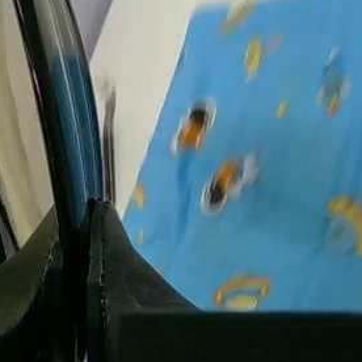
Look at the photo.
Guess how far the point at (299, 203) is from the lens. (Unit: millimeters) approximately 433 mm
How far is it from the point at (180, 267) over to the point at (299, 203)? (Unit: millimeters) approximately 146 mm
Roughly how much farther back than the point at (235, 62) is the point at (122, 13)? (Unit: millimeters) approximately 262 mm
Given 1000 mm, is the point at (173, 225) nearer the camera than that? yes
